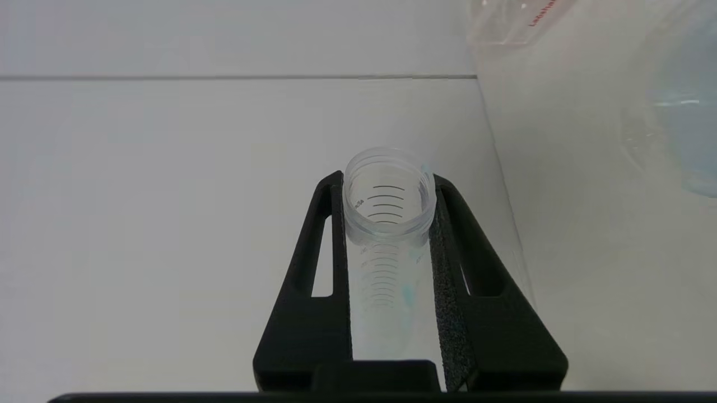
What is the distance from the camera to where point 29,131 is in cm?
31.9

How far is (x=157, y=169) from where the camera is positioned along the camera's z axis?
13.07 inches

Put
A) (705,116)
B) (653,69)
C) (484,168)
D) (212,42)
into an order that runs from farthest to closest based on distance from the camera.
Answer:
(484,168)
(212,42)
(653,69)
(705,116)

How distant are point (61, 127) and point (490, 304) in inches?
15.55

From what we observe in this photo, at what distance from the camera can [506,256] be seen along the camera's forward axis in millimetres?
390

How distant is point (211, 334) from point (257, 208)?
0.381ft

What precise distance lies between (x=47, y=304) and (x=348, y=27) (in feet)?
1.29

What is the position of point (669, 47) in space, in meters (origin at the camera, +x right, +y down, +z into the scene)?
(0.215, -0.104, 0.245)

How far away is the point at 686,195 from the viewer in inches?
9.55

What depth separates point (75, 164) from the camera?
1.047ft

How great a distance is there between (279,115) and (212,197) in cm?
10.6

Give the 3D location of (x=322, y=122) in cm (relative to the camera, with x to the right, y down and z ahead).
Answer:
(-3.4, -8.0, 37.9)

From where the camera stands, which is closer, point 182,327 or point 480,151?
point 182,327

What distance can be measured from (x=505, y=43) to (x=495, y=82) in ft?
0.27

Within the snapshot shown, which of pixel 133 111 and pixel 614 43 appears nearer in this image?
pixel 614 43

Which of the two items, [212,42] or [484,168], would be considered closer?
[212,42]

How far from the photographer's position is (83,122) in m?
0.33

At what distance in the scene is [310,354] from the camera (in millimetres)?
68

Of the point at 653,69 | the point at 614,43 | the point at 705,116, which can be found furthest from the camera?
the point at 614,43

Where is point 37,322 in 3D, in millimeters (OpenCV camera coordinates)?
(-252, 98, 284)

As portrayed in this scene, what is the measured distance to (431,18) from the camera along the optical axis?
0.45m

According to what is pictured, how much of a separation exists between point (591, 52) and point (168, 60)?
0.39m

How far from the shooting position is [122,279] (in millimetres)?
304
